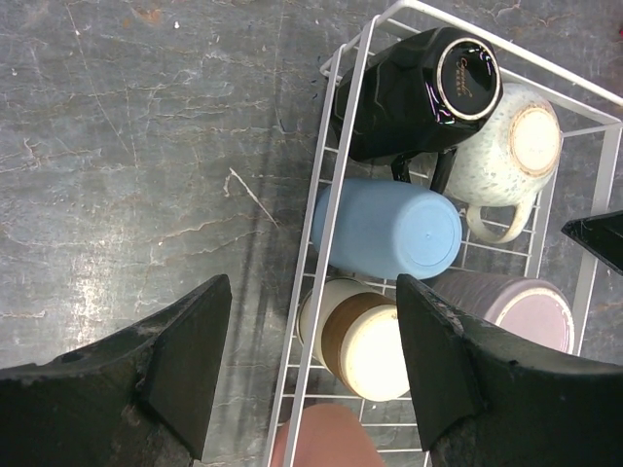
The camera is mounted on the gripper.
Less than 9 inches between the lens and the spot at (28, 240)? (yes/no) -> no
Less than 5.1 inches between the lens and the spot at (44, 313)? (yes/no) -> no
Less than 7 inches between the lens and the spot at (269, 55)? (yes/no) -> no
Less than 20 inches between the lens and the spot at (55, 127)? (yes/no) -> yes
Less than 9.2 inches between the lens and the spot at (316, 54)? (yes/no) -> no
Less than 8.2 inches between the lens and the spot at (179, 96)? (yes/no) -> no
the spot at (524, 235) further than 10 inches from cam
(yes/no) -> yes
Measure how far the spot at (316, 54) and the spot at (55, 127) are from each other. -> around 8.8 inches
